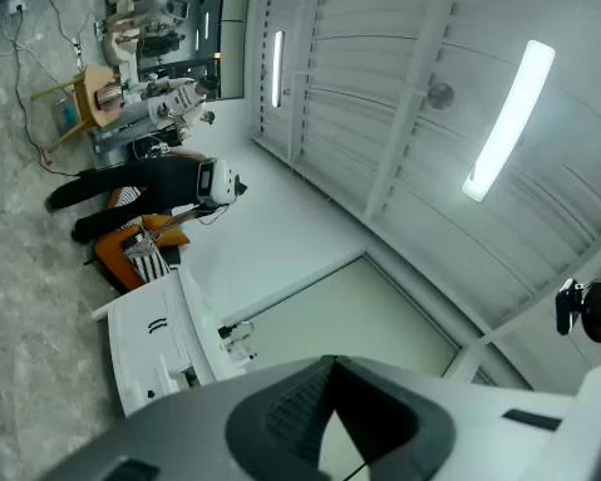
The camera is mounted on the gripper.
Of the spot at pixel (266, 131) and the spot at pixel (221, 334), the camera is closer to the spot at pixel (221, 334).
A straight line from the spot at pixel (292, 358) to the spot at pixel (221, 334) would be 2.0 feet long.
The estimated depth of the spot at pixel (380, 230) from the camera is 6.8 feet.
